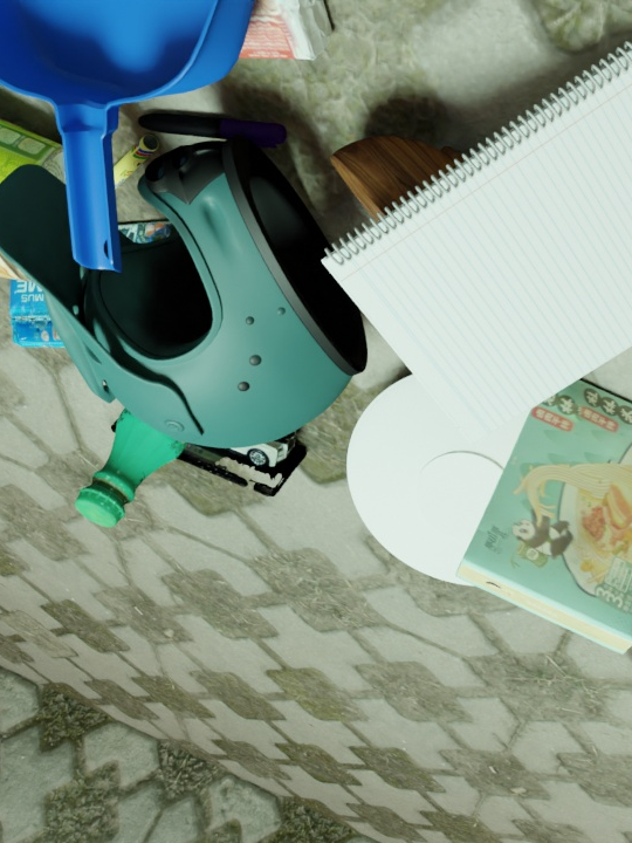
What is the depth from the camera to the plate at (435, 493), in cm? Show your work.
Opposite edges: (411, 375), (471, 584)
Physical size across the view ≈ 19.4 cm
Size in the image = √((471 − 411)² + (584 − 375)²) = 217 px
Focal length ≈ 1070 px
Depth = focal length × physical size / size in the image = 1070 × 19.4 / 217 = 95.7 cm
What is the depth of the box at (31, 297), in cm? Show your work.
Opposite edges: (150, 219), (24, 347)
Physical size across the view ≈ 17.0 cm
Size in the image = √((150 − 24)² + (347 − 219)²) = 180 px
Depth = focal length × physical size / size in the image = 1070 × 17.0 / 180 = 101.1 cm
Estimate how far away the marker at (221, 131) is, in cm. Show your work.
Opposite edges: (139, 116), (287, 137)
Physical size across the view ≈ 11.3 cm
Size in the image = √((287 − 139)² + (137 − 116)²) = 149 px
Depth = focal length × physical size / size in the image = 1070 × 11.3 / 149 = 81.1 cm
